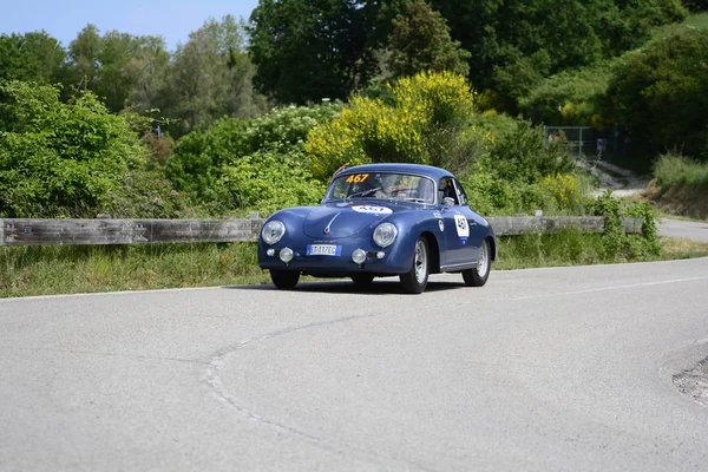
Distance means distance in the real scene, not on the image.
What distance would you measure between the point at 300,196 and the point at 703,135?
5094cm

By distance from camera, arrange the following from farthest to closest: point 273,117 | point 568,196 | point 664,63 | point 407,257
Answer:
point 664,63
point 273,117
point 568,196
point 407,257

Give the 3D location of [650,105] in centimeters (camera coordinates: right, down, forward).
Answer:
(1808, -795, 7312)

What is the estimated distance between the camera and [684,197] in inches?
2443

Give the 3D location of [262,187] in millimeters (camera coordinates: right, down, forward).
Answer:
(-1688, -904, 22156)

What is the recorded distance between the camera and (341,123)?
30516 mm

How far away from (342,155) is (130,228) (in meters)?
13.7

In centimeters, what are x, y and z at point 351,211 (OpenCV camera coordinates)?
(-3, -27, 1364)

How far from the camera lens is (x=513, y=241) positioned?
74.0 ft

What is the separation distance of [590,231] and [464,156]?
22.8 feet

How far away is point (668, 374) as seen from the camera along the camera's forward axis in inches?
358

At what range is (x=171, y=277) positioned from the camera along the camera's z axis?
15.0m

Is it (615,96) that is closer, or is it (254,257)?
(254,257)

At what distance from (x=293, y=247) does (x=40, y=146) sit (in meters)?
5.63

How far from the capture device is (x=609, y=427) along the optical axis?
665cm

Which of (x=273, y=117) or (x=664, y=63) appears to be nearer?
(x=273, y=117)

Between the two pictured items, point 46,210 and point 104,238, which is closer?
point 104,238

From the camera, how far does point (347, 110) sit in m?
30.6

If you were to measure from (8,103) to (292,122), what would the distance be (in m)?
28.6

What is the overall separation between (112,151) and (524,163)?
2307 centimetres

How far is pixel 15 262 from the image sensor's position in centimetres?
1369

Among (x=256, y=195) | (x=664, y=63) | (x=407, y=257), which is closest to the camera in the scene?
(x=407, y=257)

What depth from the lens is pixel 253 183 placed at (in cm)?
2231
